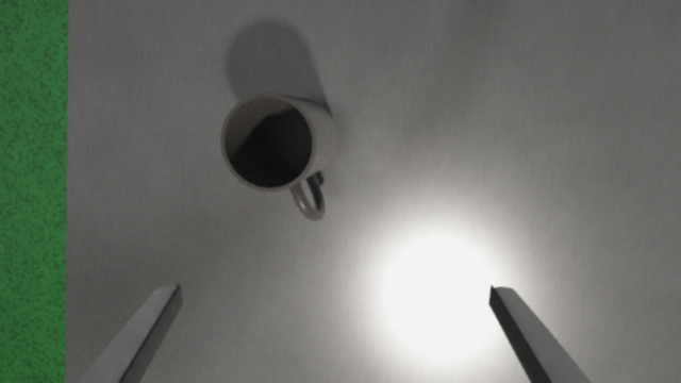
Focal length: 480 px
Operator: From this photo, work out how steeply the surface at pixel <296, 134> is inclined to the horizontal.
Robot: 0 deg
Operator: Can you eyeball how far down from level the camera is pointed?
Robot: 78 deg
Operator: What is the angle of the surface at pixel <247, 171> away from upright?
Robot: 0 deg
